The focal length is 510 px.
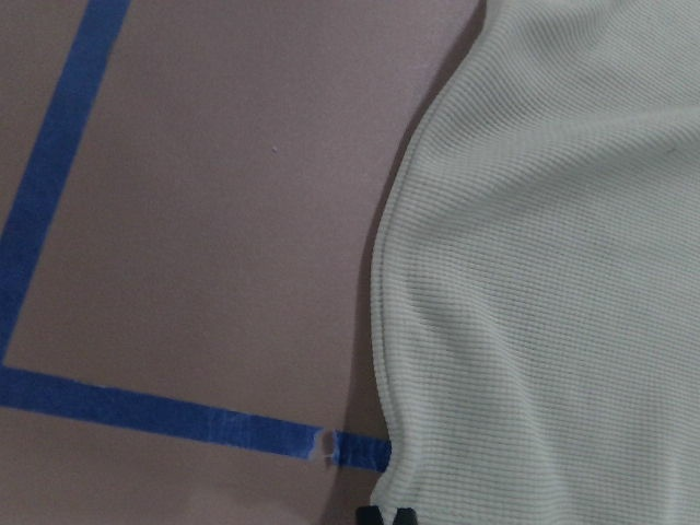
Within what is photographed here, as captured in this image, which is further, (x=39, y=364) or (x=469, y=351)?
(x=469, y=351)

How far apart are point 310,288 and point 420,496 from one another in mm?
75

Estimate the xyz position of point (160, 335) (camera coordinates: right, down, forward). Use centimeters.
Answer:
(-5.4, 2.0, 14.4)

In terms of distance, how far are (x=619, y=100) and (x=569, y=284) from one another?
79 mm

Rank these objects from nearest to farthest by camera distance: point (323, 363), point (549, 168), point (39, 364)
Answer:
point (39, 364) → point (323, 363) → point (549, 168)

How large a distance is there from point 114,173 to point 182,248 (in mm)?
28

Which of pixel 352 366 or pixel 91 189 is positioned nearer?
pixel 91 189

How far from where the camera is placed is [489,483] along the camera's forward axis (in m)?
0.168

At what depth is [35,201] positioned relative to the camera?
0.444 feet

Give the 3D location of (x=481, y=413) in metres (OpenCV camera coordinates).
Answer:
(0.044, 0.049, 0.170)

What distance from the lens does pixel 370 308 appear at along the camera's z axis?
0.540 ft

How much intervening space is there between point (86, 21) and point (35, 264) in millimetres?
69

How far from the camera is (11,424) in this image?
0.428 feet

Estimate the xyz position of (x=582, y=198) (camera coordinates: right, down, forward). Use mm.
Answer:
(88, -25, 192)

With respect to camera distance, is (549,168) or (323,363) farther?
(549,168)

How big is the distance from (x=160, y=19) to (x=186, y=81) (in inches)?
0.76

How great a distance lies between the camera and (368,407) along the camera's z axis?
0.162 m

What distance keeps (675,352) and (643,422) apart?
33mm

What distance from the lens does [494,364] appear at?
0.568 ft

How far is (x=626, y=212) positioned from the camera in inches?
7.88

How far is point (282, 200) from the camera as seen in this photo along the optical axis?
0.517ft

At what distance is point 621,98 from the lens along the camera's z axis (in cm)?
20.3

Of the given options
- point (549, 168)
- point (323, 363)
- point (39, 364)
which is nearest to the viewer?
point (39, 364)
